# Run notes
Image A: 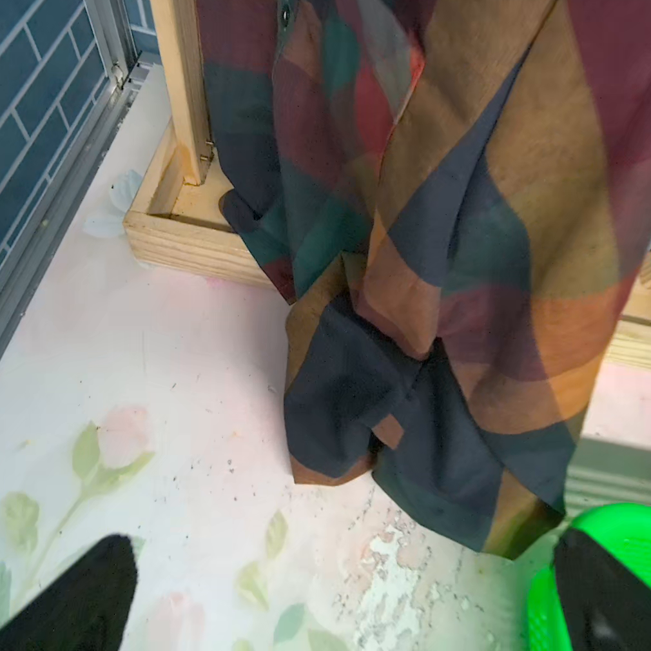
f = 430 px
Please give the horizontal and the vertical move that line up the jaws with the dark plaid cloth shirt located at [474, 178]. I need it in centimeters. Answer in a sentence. Move 4.9 cm right and 5.0 cm up.
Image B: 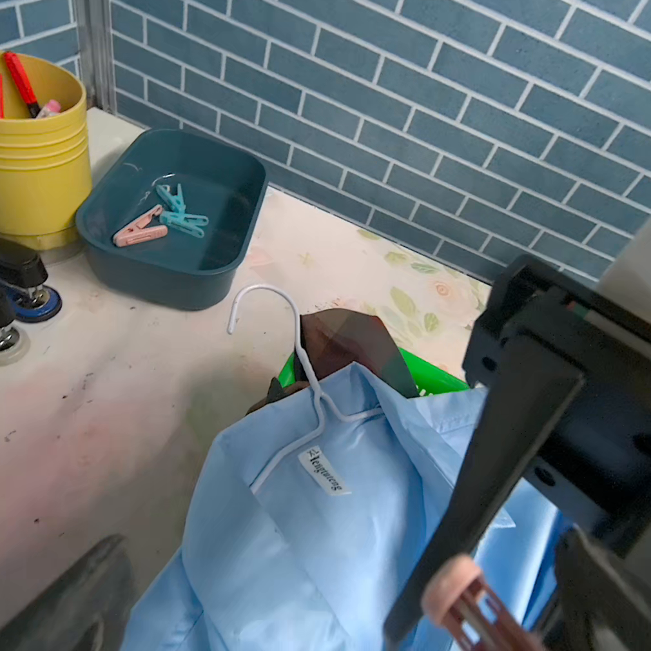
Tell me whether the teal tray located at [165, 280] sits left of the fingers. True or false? True
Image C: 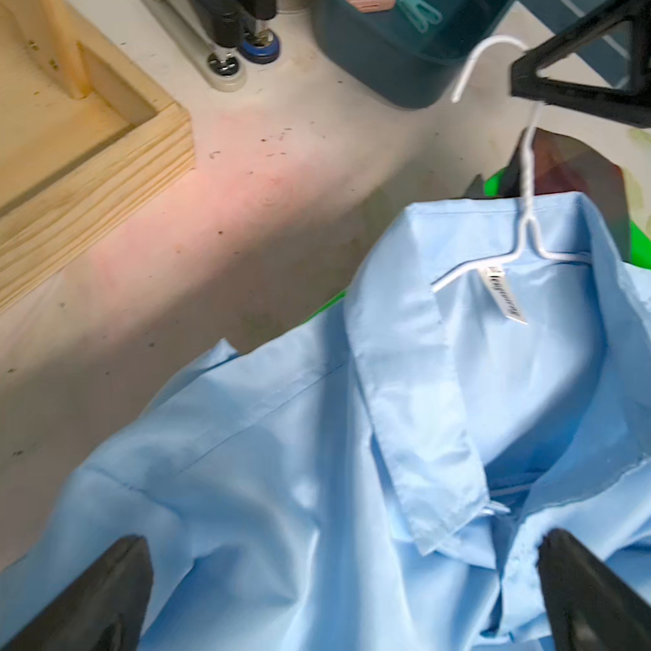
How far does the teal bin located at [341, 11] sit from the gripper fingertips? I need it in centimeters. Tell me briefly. Something like 39.0 cm.
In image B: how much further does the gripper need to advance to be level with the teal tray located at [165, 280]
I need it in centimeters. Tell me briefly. 32.0 cm or so.
